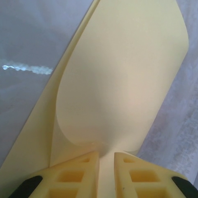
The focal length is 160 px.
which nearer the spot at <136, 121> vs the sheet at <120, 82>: sheet at <120, 82>
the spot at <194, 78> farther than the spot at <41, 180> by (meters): 0.126
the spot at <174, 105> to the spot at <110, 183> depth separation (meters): 0.050
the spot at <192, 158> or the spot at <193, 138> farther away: spot at <192, 158>
